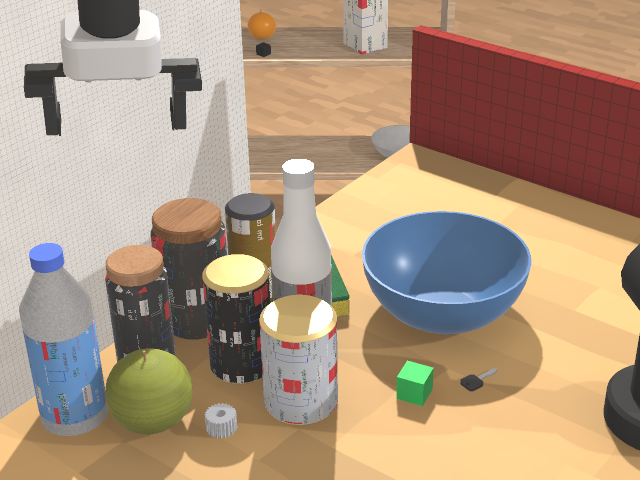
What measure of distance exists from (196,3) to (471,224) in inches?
23.06

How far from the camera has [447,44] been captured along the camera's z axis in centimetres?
150.5

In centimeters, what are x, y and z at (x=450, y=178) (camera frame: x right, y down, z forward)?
(17.5, -8.3, 151.2)

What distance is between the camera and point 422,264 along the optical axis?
1302 mm

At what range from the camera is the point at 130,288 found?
1.093 metres

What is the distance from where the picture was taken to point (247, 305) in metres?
1.104

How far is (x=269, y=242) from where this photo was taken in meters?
1.210

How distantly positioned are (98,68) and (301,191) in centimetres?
34.1

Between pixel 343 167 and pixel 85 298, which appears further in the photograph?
pixel 343 167

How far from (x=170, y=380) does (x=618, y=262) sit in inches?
22.62

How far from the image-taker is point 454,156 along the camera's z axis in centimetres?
158.2

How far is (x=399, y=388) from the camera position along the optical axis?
3.699ft

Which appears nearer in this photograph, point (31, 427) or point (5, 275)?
point (31, 427)

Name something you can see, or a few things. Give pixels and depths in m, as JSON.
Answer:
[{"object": "jar", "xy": [139, 300], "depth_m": 1.097}, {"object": "bowl", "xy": [446, 270], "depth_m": 1.301}]

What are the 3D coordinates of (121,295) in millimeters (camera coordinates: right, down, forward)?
(-193, 54, 1095)

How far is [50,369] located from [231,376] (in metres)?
0.189

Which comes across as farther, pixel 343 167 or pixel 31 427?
pixel 343 167

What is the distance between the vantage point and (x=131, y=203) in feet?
5.434
